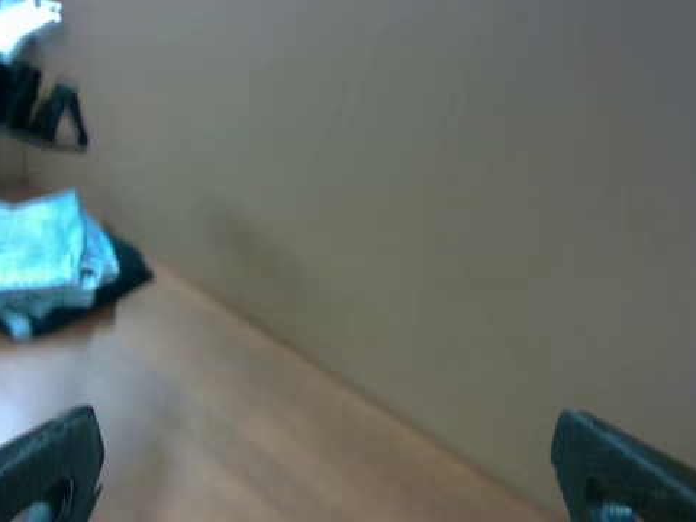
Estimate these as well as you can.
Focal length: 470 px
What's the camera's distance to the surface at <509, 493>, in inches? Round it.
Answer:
25 inches
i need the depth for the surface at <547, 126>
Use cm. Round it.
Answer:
48 centimeters
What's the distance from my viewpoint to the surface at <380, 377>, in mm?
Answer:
687 millimeters
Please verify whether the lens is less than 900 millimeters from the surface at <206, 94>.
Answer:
Yes
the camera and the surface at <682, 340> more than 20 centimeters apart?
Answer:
Yes
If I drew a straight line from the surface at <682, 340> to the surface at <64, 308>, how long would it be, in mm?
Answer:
759 millimeters
